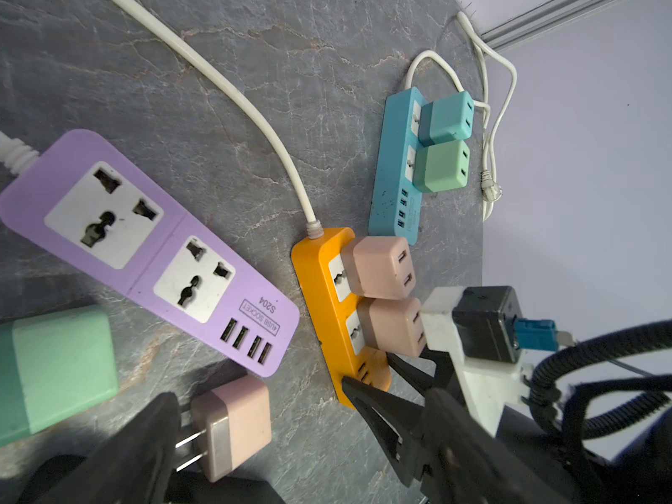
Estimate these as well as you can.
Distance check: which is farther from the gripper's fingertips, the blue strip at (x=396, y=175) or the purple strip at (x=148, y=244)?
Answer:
The blue strip
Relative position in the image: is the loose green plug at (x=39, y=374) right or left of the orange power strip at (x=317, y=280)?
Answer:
Left
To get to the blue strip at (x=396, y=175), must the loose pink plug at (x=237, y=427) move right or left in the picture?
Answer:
Right
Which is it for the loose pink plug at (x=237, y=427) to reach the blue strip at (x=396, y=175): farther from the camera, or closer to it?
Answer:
Farther
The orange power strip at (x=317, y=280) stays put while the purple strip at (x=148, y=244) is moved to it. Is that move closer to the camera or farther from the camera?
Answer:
Farther
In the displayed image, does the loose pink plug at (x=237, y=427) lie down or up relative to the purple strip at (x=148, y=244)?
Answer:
Down
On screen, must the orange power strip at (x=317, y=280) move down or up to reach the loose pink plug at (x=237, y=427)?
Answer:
Down
